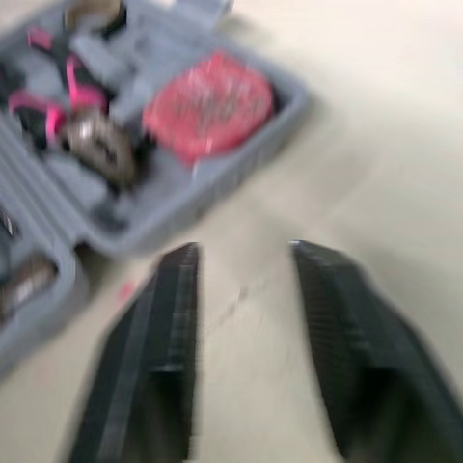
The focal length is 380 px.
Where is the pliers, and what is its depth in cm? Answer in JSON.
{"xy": [84, 130], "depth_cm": 19.1}
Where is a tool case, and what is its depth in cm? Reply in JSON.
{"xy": [62, 206], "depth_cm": 17.3}
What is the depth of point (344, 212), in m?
0.161
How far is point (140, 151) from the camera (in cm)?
18.6
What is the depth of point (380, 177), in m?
0.165
